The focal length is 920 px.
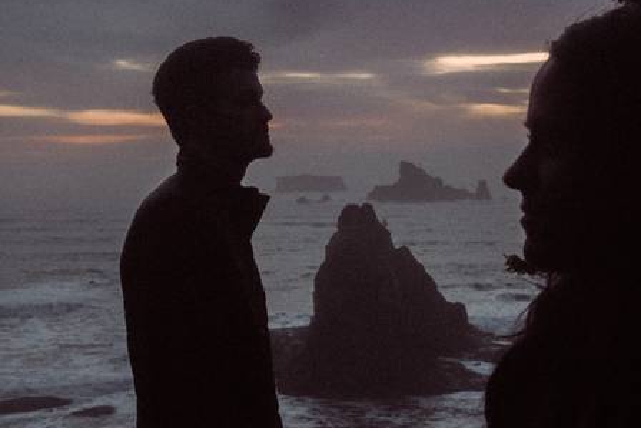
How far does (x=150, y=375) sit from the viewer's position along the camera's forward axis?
3.15 metres

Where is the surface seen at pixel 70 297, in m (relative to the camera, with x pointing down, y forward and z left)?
(5.81, 65.64, 16.97)

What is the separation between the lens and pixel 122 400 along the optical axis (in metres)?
32.4

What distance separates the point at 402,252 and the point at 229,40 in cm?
3748

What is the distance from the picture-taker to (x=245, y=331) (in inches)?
124

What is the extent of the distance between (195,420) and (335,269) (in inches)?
1345

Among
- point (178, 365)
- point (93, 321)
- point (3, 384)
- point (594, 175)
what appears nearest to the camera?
point (594, 175)

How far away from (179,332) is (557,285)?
1.93 m

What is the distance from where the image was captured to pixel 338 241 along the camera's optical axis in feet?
124

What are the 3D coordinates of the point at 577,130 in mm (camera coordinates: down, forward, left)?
(-120, 1299, -368)

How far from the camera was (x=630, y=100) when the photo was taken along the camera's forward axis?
1243 millimetres

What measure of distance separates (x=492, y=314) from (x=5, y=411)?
31.3 metres

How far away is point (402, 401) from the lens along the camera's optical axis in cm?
3303

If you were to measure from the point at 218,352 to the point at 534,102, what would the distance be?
1.96 m

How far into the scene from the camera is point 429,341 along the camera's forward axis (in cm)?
3773

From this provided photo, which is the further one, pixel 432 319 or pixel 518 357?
pixel 432 319

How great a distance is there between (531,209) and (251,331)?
1.92 metres

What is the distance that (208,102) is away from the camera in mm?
3562

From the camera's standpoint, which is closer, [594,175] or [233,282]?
[594,175]

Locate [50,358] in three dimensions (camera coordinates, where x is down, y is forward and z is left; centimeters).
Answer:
(633, 4131, 1159)

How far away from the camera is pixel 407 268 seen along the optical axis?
40.0 metres

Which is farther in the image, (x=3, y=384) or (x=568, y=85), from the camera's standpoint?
(x=3, y=384)

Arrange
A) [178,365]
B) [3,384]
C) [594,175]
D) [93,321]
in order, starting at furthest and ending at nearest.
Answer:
1. [93,321]
2. [3,384]
3. [178,365]
4. [594,175]
